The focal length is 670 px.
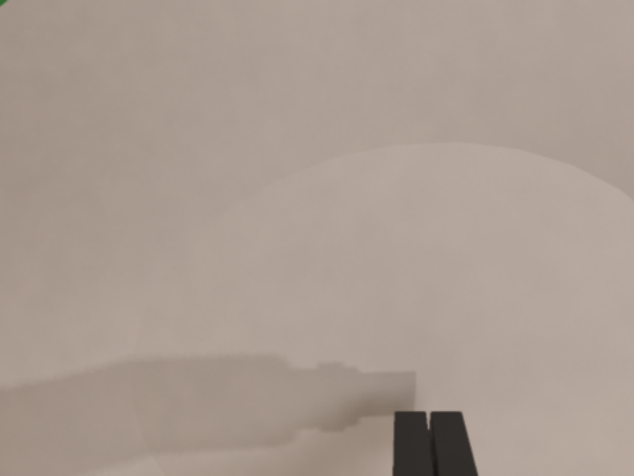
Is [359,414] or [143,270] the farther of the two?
[359,414]

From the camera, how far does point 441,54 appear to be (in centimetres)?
10.5

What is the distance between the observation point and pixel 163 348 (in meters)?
0.143

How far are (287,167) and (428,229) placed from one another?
0.030 metres

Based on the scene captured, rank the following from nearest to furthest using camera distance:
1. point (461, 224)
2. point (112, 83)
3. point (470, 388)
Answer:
point (112, 83) < point (461, 224) < point (470, 388)

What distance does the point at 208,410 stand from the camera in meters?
0.153

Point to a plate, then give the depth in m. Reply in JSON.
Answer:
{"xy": [344, 237], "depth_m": 0.129}

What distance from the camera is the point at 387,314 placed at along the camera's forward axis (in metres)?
0.139

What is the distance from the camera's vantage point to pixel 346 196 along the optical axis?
0.408ft

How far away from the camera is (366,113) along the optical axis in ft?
0.371

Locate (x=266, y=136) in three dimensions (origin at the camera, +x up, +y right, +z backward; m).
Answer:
(0.017, -0.009, -0.115)

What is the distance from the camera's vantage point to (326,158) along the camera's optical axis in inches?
4.73

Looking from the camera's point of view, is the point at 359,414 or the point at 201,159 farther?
the point at 359,414

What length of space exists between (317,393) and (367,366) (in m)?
0.013

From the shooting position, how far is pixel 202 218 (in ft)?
0.414

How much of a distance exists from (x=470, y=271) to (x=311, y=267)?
32 millimetres

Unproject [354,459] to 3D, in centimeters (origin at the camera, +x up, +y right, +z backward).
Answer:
(-5.3, 0.9, -16.2)

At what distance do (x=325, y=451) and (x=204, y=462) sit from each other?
0.029m
